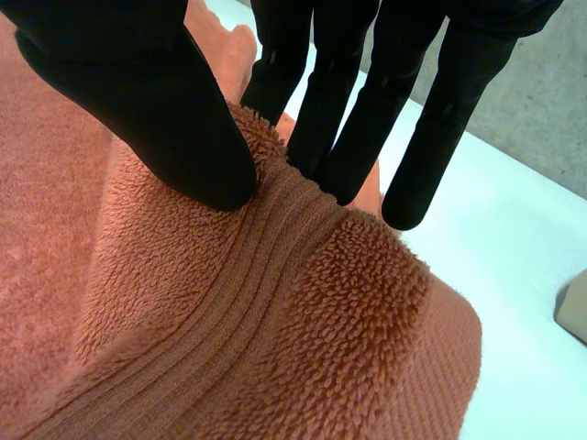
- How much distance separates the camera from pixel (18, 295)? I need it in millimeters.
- 126 millimeters
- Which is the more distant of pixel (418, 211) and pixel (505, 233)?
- pixel (505, 233)
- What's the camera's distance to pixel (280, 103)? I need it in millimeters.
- 143 millimeters
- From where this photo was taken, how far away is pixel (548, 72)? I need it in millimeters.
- 517 millimeters
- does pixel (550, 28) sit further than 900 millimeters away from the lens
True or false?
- false
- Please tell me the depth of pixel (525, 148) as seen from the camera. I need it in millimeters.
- 565 millimeters
